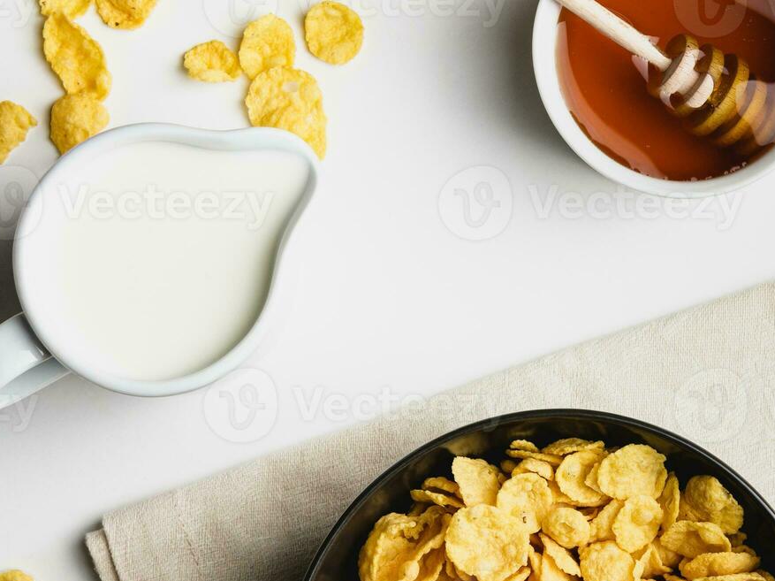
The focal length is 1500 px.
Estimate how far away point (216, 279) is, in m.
0.380
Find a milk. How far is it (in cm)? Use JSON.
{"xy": [163, 254], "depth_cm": 37.8}
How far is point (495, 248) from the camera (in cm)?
41.8
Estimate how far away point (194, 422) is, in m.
0.411
